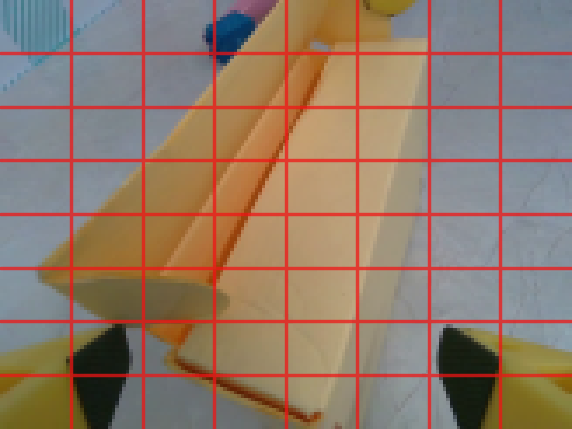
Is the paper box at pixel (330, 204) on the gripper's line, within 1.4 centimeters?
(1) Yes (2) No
2
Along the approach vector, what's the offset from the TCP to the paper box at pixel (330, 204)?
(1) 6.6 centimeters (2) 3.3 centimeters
2
